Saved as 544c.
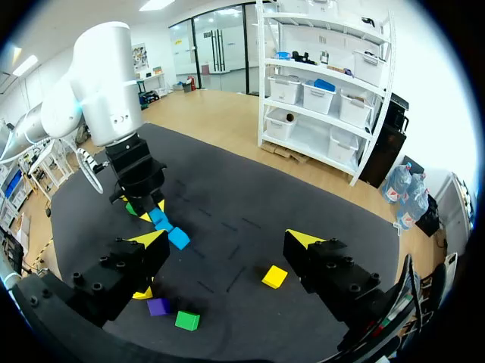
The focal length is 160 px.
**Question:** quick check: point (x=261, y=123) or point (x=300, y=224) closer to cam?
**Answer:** point (x=300, y=224)

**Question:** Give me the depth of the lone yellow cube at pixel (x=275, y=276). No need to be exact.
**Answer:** About 22 cm from the camera.

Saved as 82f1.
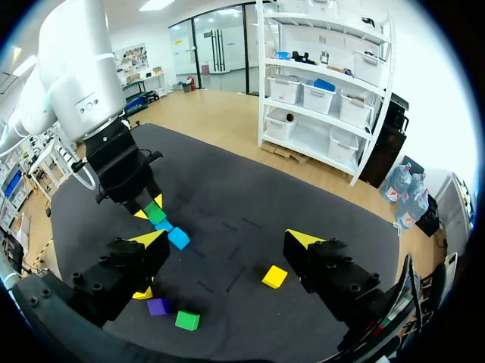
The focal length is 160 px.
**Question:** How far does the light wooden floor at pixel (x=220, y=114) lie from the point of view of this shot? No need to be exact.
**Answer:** It's about 233 cm away.

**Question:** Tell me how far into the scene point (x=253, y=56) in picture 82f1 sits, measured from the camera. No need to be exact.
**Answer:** It's about 240 cm away.

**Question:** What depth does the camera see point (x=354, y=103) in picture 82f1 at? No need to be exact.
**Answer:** The camera is 85 cm from point (x=354, y=103) in picture 82f1.

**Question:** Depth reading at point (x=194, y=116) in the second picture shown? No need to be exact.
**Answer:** 231 cm from the camera.

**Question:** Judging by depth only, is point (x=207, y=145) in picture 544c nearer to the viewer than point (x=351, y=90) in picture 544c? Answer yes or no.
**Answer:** Yes.

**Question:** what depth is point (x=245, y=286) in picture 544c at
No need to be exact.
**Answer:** The depth is 23 cm.

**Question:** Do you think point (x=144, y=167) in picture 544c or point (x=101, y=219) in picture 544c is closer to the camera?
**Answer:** Point (x=144, y=167) in picture 544c is the nearer one.

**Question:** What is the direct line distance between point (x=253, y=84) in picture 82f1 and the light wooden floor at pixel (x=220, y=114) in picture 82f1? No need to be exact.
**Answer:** Roughly 113 cm in a straight line.

